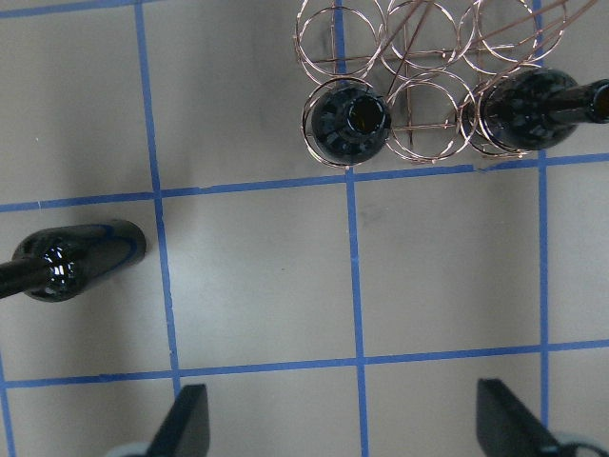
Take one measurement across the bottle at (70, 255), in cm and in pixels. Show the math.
True span ~ 6.8 cm
Opposite edges: (67, 227), (76, 294)
Apparent span = sqrt((76 - 67)**2 + (294 - 227)**2) = 68 px
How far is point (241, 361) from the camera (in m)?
0.577
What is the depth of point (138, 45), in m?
0.536
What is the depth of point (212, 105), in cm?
54.2
